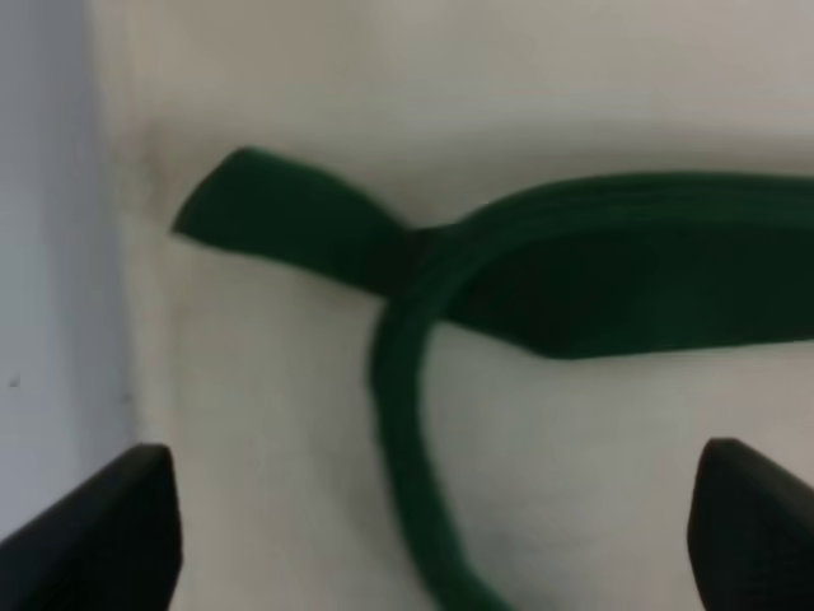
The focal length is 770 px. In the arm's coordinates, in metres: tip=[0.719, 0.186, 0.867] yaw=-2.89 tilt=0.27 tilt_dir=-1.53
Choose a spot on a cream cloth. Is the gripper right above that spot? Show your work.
Cream cloth: pixel (281, 421)
Spot straight below the gripper: (399, 348)
Gap right in the image ~ -0.039 m
Gap up in the image ~ -0.025 m
Image right, in the arm's axes = (cos(yaw), sin(yaw)) = (cos(-2.89), sin(-2.89)) = (-0.969, -0.249)
Image up, in the arm's axes = (-sin(yaw), cos(yaw)) = (0.249, -0.969)
Move = gap right * image right + gap up * image up = -0.039 * (-0.969, -0.249) + (-0.025) * (0.249, -0.969) = (0.032, 0.034) m
New position = tip + move = (0.719, 0.186) + (0.032, 0.034) = (0.751, 0.220) m
Length of the move = sqrt(0.032**2 + 0.034**2) = 0.047 m
Lined up (within 0.02 m)? 0.047 >= 0.02, so no
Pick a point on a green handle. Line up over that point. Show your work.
Green handle: pixel (611, 261)
Spot straight below the gripper: (399, 348)
Gap right in the image ~ 0.066 m
Gap up in the image ~ 0.029 m
Image right, in the arm's axes = (cos(yaw), sin(yaw)) = (cos(-2.89), sin(-2.89)) = (-0.969, -0.249)
Image up, in the arm's axes = (-sin(yaw), cos(yaw)) = (0.249, -0.969)
Move = gap right * image right + gap up * image up = 0.066 * (-0.969, -0.249) + 0.029 * (0.249, -0.969) = (-0.057, -0.045) m
New position = tip + move = (0.719, 0.186) + (-0.057, -0.045) = (0.662, 0.141) m
Length of the move = sqrt((-0.057)**2 + (-0.045)**2) = 0.073 m
Lined up to begin with (within 0.02 m)? 0.073 >= 0.02, so no
